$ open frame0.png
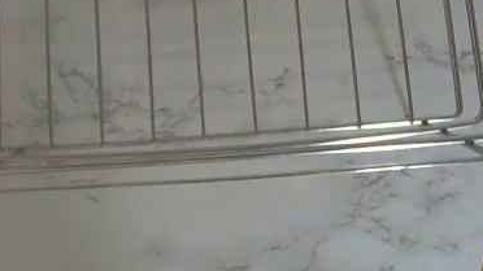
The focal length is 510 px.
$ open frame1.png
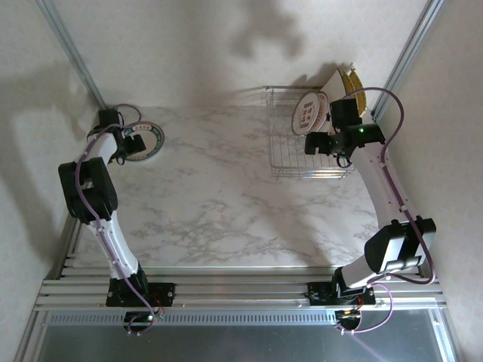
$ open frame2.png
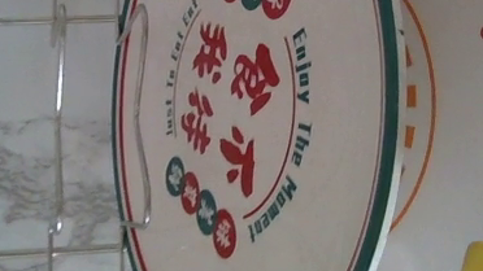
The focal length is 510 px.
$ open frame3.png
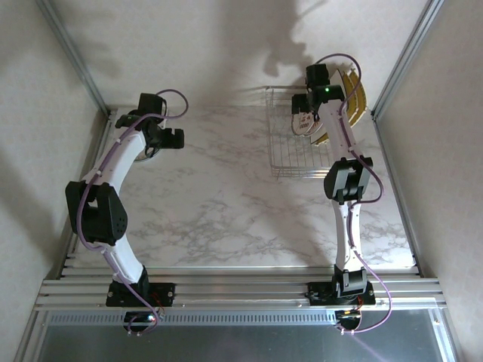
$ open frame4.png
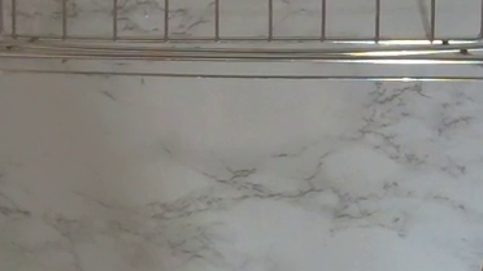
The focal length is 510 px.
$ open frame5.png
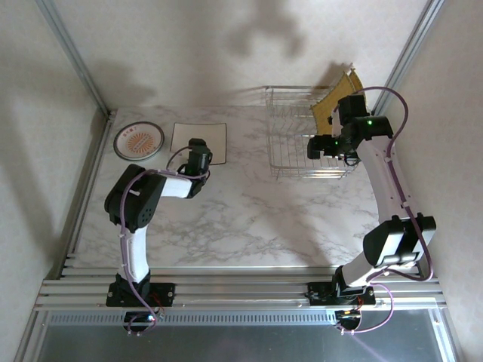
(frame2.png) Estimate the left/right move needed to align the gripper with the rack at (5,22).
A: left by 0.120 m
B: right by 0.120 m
A
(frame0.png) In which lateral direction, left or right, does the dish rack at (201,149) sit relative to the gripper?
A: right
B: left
B
